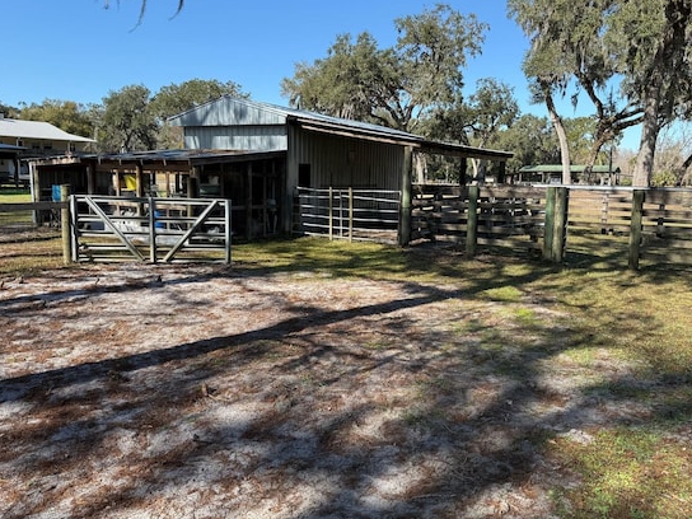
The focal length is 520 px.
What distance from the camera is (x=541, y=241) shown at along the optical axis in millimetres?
11642

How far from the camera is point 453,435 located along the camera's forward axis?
11.2 ft

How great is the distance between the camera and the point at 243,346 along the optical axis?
5098 millimetres

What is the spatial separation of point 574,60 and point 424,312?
22510mm

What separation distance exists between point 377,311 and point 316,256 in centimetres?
461

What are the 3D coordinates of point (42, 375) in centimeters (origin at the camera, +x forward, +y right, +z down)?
(427, -244, 94)

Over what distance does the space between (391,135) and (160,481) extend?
43.7 feet

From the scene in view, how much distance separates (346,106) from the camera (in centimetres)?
3329

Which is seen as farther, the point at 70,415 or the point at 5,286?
the point at 5,286

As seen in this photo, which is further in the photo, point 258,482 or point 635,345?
point 635,345

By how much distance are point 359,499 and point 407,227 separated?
9.92 meters

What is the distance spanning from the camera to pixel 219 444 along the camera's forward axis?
3264mm

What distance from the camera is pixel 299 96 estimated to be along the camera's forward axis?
41.0m

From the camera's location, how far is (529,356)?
4942 mm

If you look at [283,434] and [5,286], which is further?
[5,286]

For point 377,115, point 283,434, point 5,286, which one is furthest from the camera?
point 377,115

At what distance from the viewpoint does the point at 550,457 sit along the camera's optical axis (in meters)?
3.16

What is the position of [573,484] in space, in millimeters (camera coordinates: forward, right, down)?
(2884, 1240, 1225)

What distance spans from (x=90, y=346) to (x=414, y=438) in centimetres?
329

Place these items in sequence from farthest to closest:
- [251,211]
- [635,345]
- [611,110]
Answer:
1. [611,110]
2. [251,211]
3. [635,345]

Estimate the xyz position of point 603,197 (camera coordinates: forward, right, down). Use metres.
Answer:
(15.14, 7.48, -1.80)

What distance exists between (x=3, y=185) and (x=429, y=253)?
35869mm

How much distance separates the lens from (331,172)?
16.2 metres
